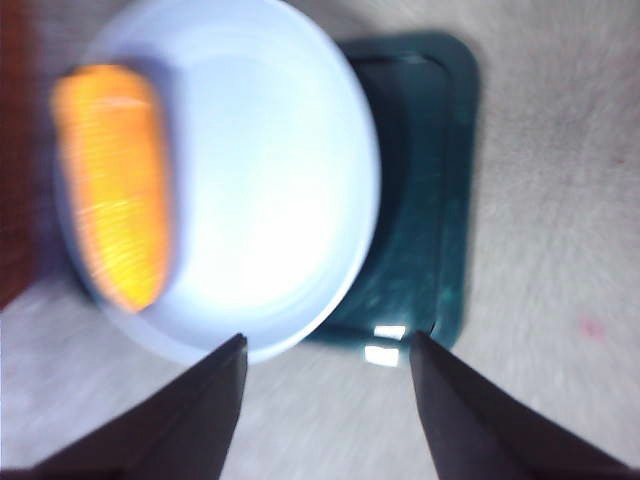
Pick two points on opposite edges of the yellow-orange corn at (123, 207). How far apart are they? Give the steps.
True size ≈ 13.8 cm
Edge pixels: (98, 65), (141, 308)
Size in pixels = √((141 - 98)² + (308 - 65)²) = 247 px
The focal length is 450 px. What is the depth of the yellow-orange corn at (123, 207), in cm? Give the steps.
Depth = focal length × true size / size in pixels = 450 × 13.8 / 247 = 25.1 cm
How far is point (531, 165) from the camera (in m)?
0.206
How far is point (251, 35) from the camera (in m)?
0.235
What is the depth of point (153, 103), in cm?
26.5
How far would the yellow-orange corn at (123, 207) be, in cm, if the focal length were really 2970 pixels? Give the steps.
Depth = focal length × true size / size in pixels = 2970 × 13.8 / 247 = 165.9 cm
